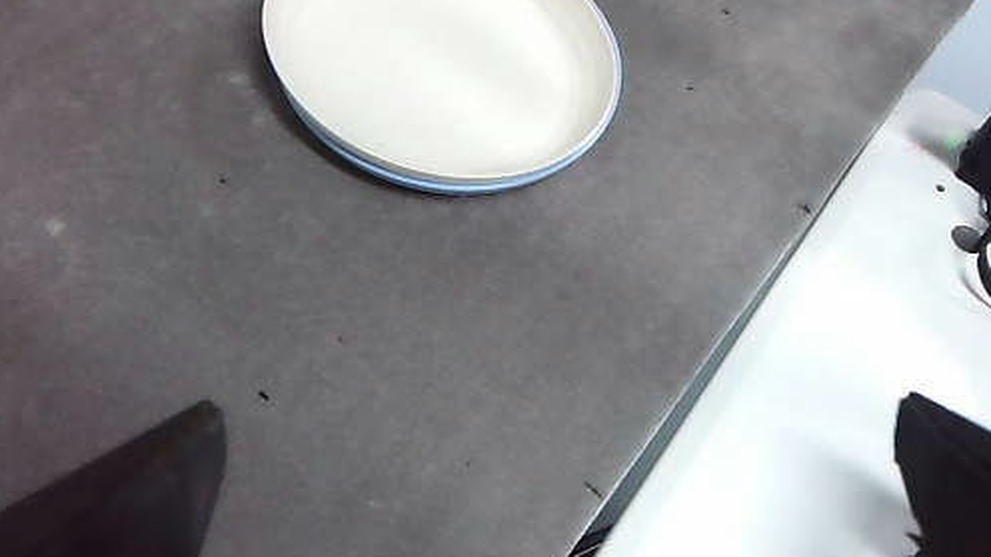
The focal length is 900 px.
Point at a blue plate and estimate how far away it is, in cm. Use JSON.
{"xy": [434, 176], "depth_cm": 48.1}
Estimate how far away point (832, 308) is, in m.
0.51
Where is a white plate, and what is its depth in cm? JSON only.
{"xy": [440, 46], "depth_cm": 54.8}
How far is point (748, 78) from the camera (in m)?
0.60
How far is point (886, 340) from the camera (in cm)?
50.3
